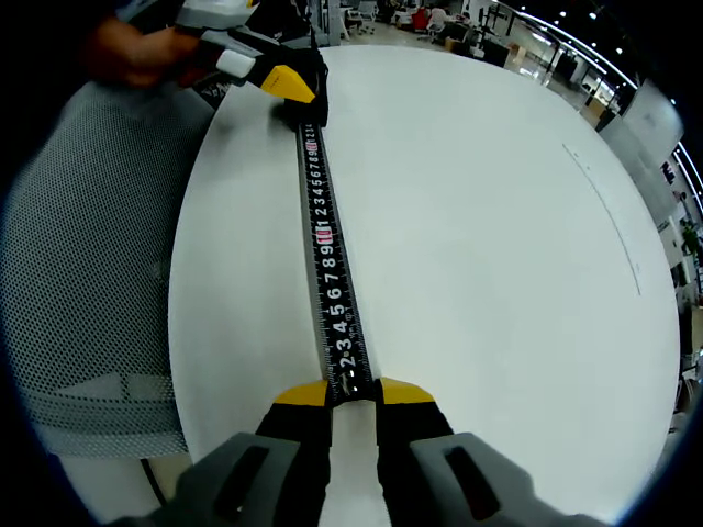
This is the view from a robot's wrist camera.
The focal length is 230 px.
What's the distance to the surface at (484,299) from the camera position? Close to 14.9 cm.
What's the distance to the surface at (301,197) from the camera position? Close to 17.5 cm.
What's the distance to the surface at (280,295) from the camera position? Close to 14.8 cm.
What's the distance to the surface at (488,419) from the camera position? Close to 11.7 cm.
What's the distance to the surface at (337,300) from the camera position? Close to 13.5 cm.
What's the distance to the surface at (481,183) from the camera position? Close to 19.0 cm.
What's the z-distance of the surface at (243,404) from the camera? Somewhere near 12.0 cm.
